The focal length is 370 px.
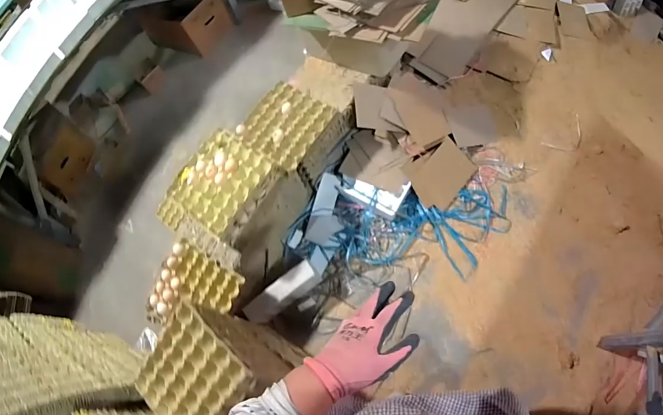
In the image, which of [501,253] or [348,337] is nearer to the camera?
[348,337]

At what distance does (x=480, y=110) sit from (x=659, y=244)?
3.578ft

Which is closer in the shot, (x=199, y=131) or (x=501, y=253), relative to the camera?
(x=501, y=253)

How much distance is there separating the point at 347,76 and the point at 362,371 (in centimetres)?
122.4

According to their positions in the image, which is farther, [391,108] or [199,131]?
[199,131]

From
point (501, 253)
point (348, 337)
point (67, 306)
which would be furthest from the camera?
point (67, 306)

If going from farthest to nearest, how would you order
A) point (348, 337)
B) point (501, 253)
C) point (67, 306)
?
point (67, 306), point (501, 253), point (348, 337)

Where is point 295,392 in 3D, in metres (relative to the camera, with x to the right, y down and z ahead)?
(-0.045, 0.192, 0.358)

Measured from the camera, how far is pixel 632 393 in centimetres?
100.7

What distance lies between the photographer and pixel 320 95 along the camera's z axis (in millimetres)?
1377

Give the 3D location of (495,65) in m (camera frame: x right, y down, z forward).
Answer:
(0.773, -0.725, 1.608)

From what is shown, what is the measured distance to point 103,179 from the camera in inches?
74.22

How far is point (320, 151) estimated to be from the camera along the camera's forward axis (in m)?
1.362

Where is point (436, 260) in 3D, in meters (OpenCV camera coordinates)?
(0.397, 0.203, 1.363)

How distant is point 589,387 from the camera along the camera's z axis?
1061mm

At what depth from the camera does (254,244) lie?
126.9 centimetres

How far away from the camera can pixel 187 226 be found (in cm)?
130.2

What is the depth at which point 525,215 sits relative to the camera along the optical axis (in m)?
1.377

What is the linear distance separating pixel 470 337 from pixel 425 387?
0.838 feet

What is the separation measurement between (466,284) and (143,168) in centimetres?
175.6

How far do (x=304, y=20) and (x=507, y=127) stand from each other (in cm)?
100.4

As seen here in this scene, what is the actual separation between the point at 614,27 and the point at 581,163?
116.6 centimetres

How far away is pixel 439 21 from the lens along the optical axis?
1.681 m
